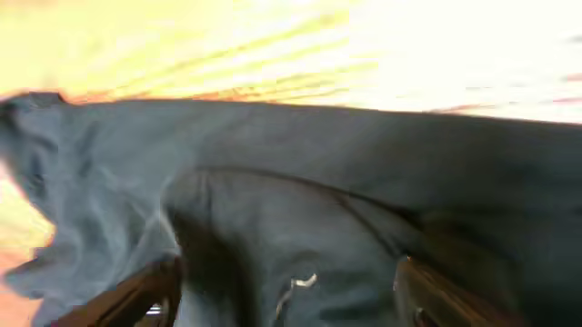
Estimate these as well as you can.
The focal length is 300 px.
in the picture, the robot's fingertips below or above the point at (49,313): above
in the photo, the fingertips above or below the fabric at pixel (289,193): below
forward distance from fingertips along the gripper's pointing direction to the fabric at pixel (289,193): 5.0 centimetres
